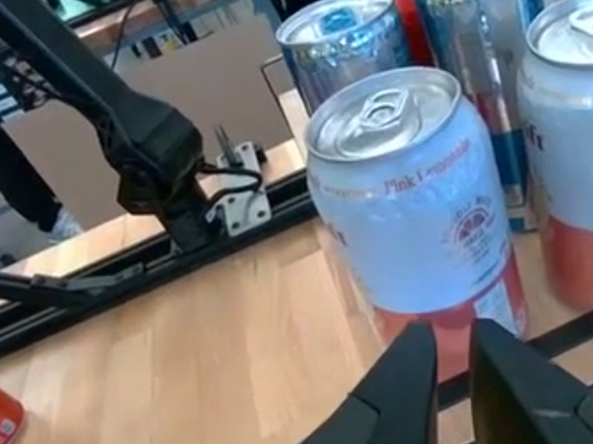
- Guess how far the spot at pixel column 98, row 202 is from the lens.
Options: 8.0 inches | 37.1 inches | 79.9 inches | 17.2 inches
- 79.9 inches
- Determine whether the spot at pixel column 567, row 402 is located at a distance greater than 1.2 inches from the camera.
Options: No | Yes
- Yes
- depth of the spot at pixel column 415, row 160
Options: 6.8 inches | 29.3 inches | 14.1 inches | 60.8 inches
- 6.8 inches
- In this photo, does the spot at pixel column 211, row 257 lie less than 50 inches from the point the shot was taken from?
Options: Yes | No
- Yes
